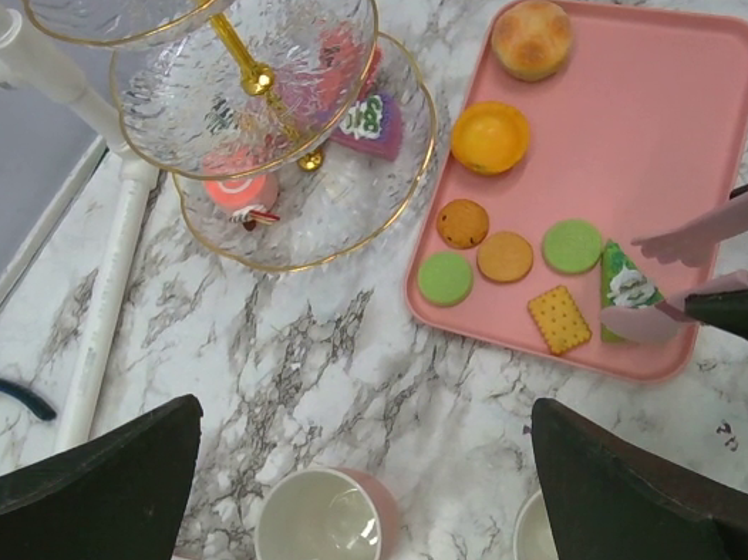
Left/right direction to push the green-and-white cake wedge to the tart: left.
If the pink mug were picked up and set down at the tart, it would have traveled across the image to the right.
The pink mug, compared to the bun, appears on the left side in the image.
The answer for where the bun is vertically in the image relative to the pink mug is up.
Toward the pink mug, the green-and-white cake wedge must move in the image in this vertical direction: down.
